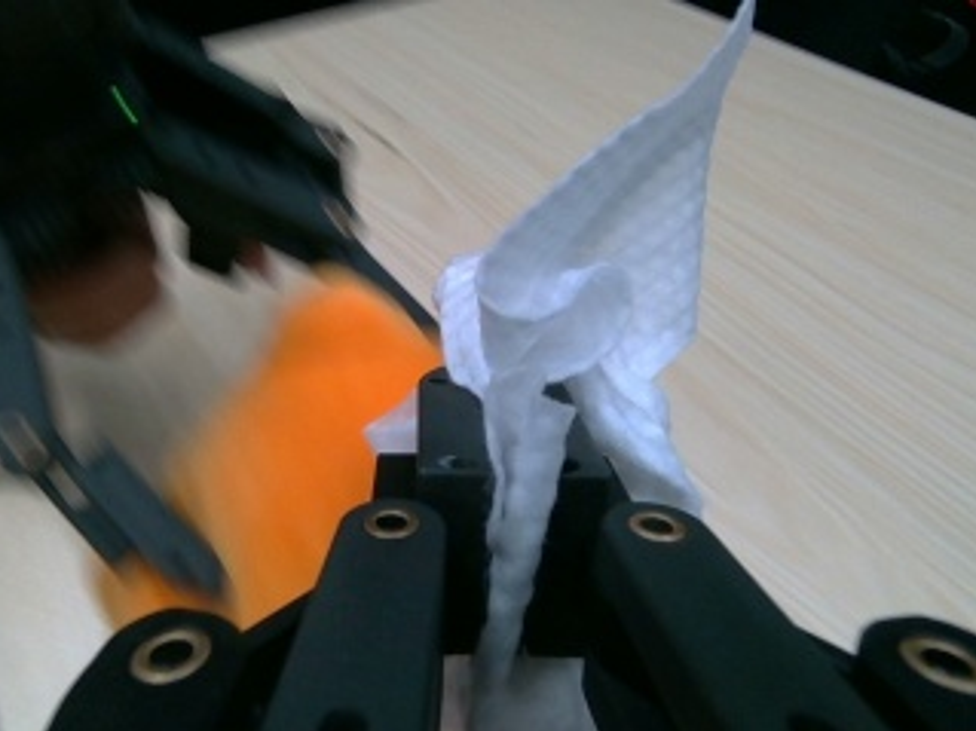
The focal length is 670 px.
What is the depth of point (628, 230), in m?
0.097
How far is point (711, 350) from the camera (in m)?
0.285
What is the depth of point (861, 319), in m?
0.299
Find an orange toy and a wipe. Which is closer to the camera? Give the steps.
Orange toy: pixel (273, 469), depth ≈ 11.6 cm
Wipe: pixel (570, 304), depth ≈ 9.4 cm
Compare the depths: 9.4 < 11.6
Answer: wipe
